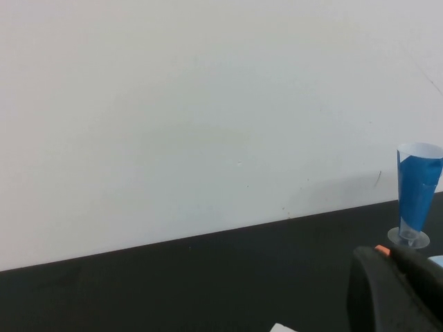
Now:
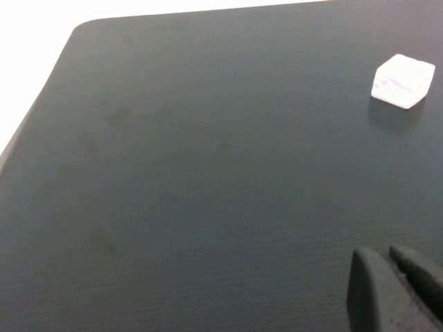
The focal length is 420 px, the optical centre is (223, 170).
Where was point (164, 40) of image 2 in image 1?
[49, 305]
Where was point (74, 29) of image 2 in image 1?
out of view
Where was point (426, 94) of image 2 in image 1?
out of view
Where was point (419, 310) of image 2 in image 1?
on the gripper
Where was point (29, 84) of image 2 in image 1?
out of view
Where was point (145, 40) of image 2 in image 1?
[28, 307]
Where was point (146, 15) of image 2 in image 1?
[32, 268]
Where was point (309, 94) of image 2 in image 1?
out of view
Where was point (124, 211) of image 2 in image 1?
out of view
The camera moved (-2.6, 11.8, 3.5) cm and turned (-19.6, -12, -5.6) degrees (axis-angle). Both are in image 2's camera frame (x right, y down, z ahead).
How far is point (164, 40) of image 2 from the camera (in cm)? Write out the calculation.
Match in image 1: (49, 305)
Lens distortion: small
Corrected for the turn = (49, 305) rotated by (19.6, 12, 5.6) degrees = (146, 142)
Disparity in y = 142 − 40 = 102 px
Pixels from centre = 142 − 170 = -28 px
Depth = (focal length × move down − pixels from centre × move ahead) / disparity = (420 × 11.8 − (-28) × 3.5) / 102 = (4956 − (-98)) / 102 = 5054 / 102 = 49.5 cm
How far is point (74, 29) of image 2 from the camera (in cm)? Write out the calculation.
Match in image 1: out of view, so can't triangulate
Estimated depth ≈ 55.1 cm
